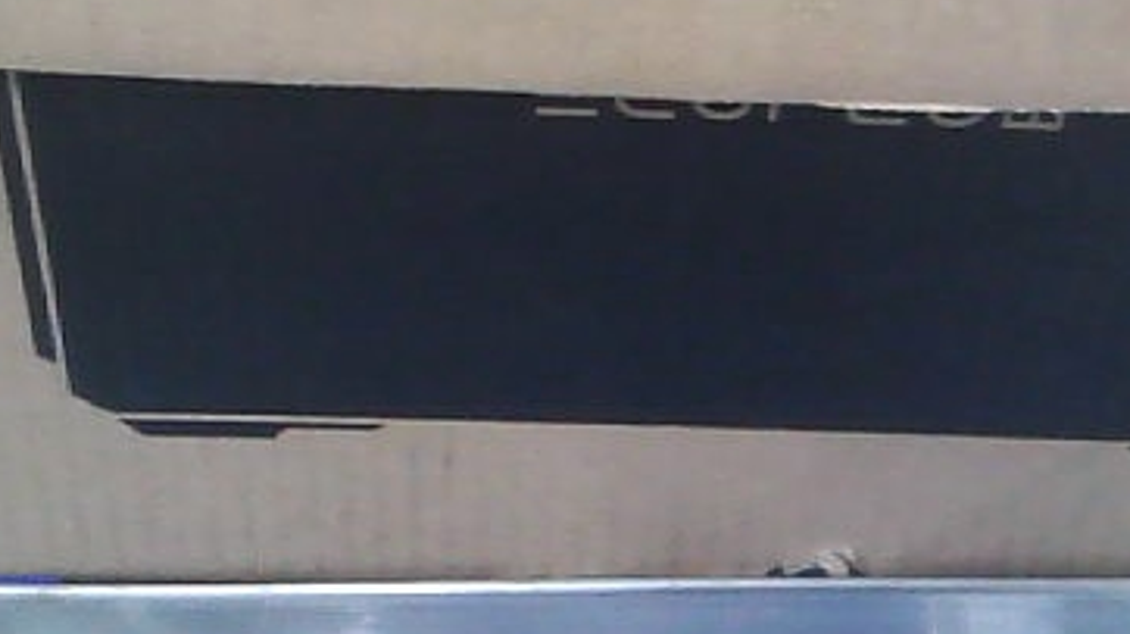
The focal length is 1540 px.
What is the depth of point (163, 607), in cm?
29.3
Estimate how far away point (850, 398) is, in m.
0.272
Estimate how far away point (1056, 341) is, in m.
0.267
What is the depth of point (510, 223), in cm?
25.3
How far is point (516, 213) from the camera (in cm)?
25.2
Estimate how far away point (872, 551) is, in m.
0.291
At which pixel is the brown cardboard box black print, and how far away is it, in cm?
(195, 92), 24.0 cm
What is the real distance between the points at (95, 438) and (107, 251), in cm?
4.2
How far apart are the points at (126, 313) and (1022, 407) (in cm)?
15.7
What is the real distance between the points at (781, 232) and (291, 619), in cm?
12.4
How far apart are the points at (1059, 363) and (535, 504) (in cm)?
9.8
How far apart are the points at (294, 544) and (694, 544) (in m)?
0.076
